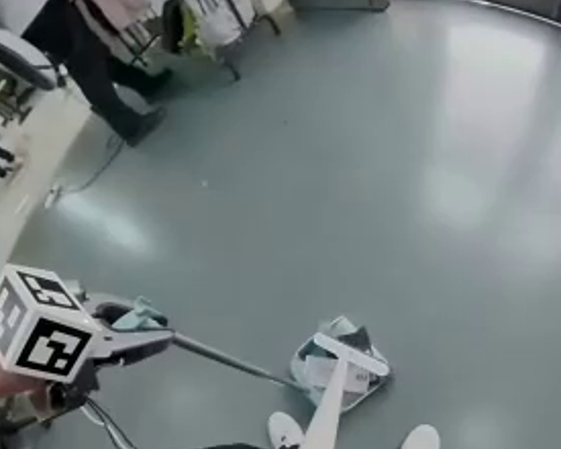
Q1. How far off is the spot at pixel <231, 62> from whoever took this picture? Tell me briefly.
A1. Roughly 187.9 centimetres from the viewpoint.

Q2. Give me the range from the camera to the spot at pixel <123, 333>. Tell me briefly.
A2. 29.9 centimetres, roughly.

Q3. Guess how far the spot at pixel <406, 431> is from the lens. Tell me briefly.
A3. Maybe 71.2 centimetres.

